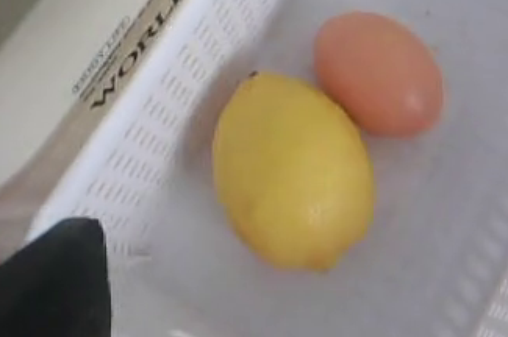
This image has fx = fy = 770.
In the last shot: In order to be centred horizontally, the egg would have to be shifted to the left.
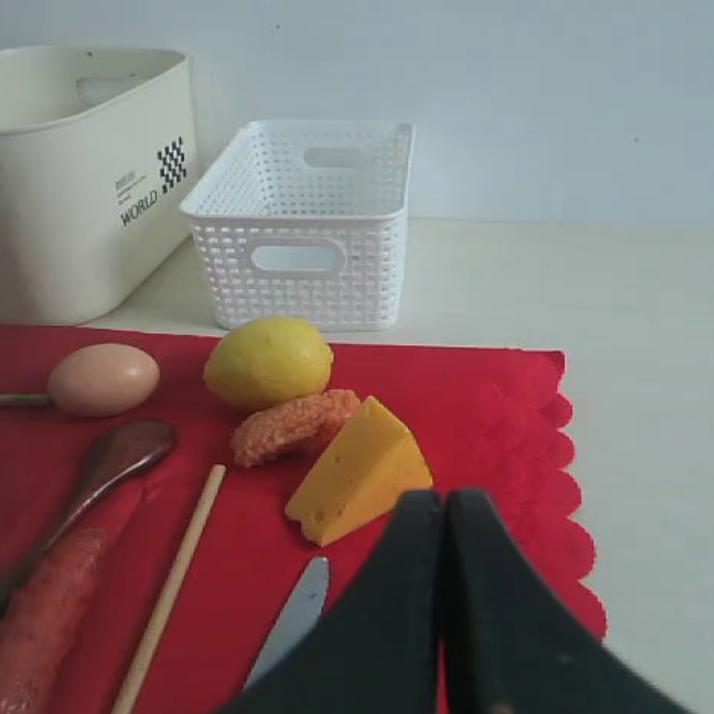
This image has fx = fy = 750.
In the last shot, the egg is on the left.
